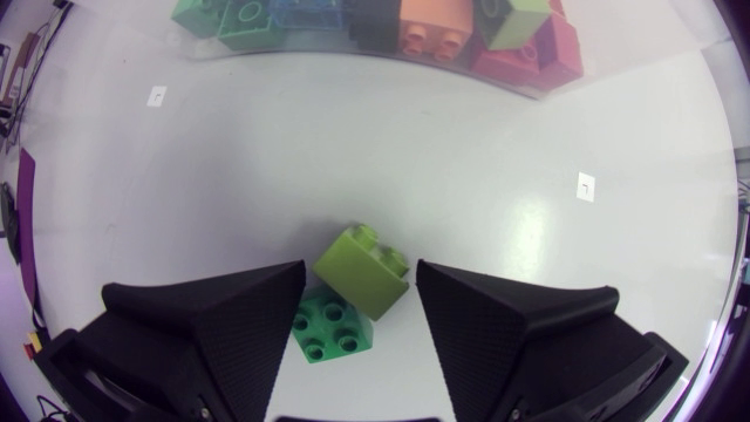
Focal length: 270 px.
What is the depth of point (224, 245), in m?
0.127
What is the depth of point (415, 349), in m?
0.121
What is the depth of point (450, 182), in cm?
12.1
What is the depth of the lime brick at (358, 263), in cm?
11.1
